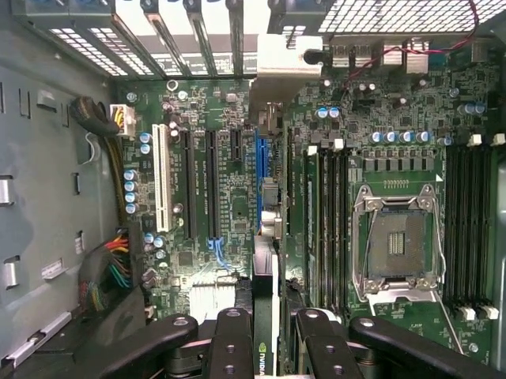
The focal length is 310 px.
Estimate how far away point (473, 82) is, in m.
0.26
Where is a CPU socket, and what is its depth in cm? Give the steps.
Pixel: (398, 260)
Endpoints: (396, 196), (399, 296)
Apparent span = √((399 − 396)² + (296 − 196)²) = 100 px
Real span ≈ 8.6 cm
Depth = focal length × real span / apparent span = 310 × 8.6 / 100 = 26.7 cm
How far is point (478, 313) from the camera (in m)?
0.26
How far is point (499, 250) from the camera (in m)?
0.27
